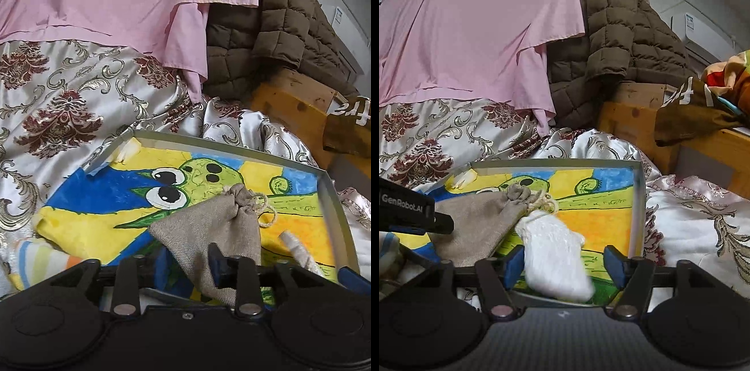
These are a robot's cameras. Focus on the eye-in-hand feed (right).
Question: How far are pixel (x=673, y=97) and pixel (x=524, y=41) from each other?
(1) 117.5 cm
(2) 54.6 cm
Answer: 2

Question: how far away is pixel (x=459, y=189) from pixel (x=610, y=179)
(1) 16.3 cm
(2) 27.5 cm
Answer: 2

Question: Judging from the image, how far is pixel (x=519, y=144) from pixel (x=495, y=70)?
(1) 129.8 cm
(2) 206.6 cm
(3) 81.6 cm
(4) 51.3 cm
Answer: 4

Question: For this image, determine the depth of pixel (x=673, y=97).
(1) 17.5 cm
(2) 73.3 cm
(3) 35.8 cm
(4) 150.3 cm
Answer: 3

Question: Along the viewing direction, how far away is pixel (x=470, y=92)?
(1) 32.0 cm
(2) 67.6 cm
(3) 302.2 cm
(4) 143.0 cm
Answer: 2

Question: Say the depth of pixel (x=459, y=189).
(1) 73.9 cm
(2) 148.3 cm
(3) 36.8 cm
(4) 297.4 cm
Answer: 3

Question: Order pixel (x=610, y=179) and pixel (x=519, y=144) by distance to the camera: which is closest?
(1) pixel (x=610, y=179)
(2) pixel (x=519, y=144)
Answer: 1

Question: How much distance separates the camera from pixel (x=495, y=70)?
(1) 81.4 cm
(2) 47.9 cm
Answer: 1

